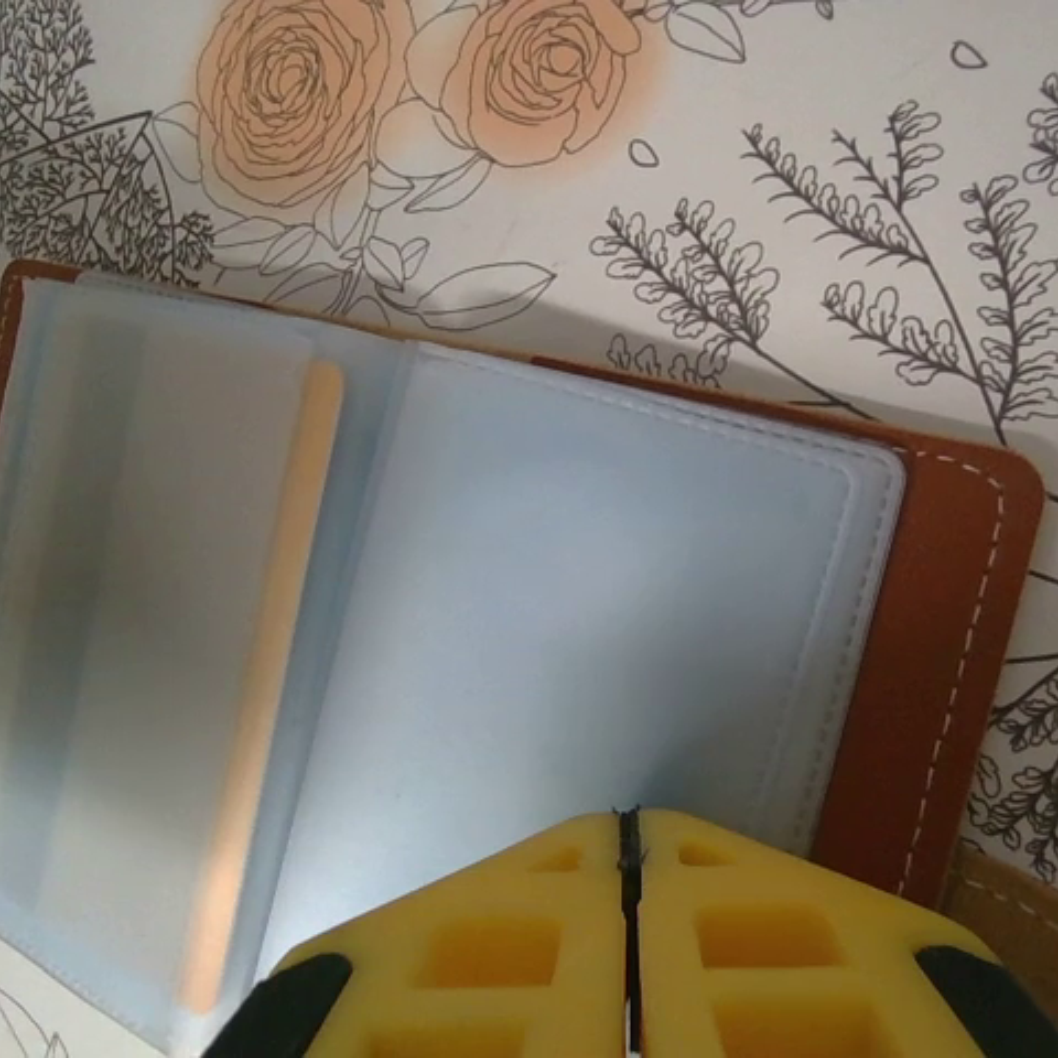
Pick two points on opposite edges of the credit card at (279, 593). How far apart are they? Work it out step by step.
True size ≈ 8.6 cm
Edge pixels: (192, 1017), (327, 365)
Size in the image = sqrt((327 - 192)^2 + (1017 - 365)^2) = 666 px
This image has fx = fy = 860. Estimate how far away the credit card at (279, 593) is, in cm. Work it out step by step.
Depth = focal length * true size / size in the image = 860 * 8.6 / 666 = 11.1 cm
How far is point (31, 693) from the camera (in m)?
0.128
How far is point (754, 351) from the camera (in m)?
0.100
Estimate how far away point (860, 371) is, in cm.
9.5
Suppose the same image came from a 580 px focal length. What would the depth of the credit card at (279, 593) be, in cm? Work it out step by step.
Depth = focal length * true size / size in the image = 580 * 8.6 / 666 = 7.5 cm
